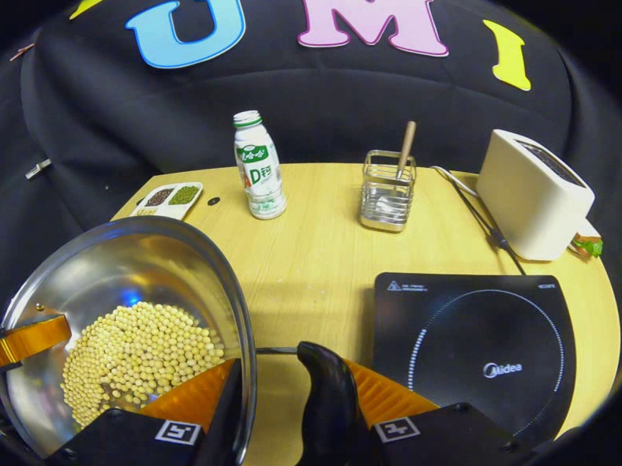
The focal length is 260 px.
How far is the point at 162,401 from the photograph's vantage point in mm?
66

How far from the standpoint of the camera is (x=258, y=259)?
37.1 centimetres

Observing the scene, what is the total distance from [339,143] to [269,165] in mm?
369

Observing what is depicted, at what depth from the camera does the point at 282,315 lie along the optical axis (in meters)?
0.297

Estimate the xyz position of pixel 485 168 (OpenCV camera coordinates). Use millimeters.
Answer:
(359, -156, 412)

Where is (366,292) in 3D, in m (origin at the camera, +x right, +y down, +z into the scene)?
(0.073, 0.086, 0.313)

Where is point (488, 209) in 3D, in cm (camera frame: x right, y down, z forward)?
(35.0, -6.0, 40.3)

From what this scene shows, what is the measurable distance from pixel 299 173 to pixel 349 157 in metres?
0.217

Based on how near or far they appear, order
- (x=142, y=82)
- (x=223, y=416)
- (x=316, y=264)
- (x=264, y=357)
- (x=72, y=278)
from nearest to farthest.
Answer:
(x=223, y=416) < (x=72, y=278) < (x=264, y=357) < (x=316, y=264) < (x=142, y=82)

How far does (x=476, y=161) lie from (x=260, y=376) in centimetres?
85.4

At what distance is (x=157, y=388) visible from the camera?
132 mm

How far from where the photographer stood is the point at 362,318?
28.4 cm

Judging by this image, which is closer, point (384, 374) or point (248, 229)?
point (384, 374)

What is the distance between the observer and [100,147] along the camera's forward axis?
0.583 m

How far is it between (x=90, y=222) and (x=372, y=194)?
1078mm

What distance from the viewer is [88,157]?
23.13 inches

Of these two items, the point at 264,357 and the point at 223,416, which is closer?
the point at 223,416

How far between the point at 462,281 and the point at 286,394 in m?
0.243

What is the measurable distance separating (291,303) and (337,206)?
0.226 metres

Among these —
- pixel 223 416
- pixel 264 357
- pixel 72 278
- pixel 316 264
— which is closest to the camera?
pixel 223 416

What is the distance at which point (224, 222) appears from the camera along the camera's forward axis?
44.5 centimetres

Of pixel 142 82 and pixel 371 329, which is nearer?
pixel 371 329

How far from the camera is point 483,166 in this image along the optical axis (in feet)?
1.370
